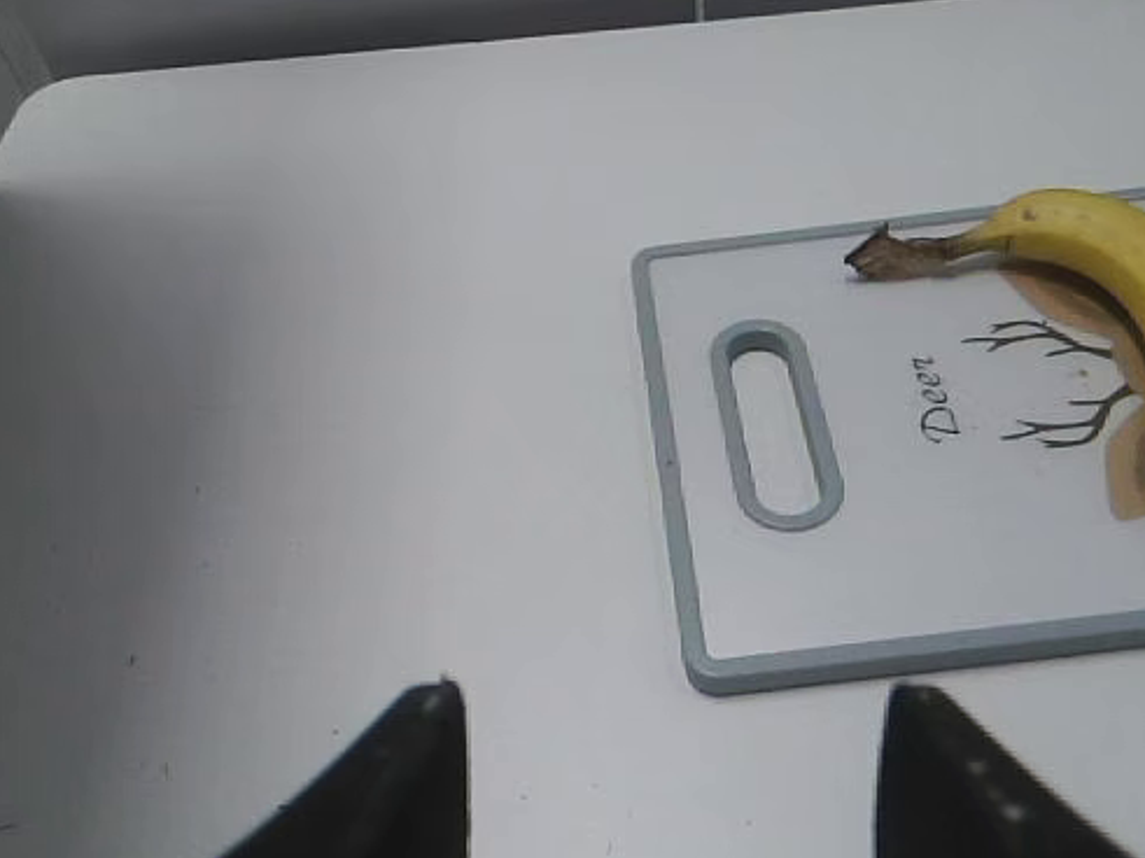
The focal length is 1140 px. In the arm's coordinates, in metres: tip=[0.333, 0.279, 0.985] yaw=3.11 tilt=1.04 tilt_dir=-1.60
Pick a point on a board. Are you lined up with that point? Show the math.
Board: at (691, 528)
Where the gripper would land if lowered vertically: below the picture
Gap right in the picture ~ 0.009 m
Gap up in the picture ~ 0.199 m
Picture right, in the arm's axes = (cos(yaw), sin(yaw)) = (cos(3.11), sin(3.11)) = (-1.000, 0.032)
Picture up, in the arm's axes = (-sin(yaw), cos(yaw)) = (-0.032, -1.000)
Move = gap right * picture right + gap up * picture up = 0.009 * (-1.000, 0.032) + 0.199 * (-0.032, -1.000) = (-0.015, -0.199) m
New position = tip + move = (0.333, 0.279) + (-0.015, -0.199) = (0.318, 0.080) m
Distance to move = sqrt((-0.015)**2 + (-0.199)**2) = 0.200 m
Lined up (within 0.02 m)? 0.200 >= 0.02, so no
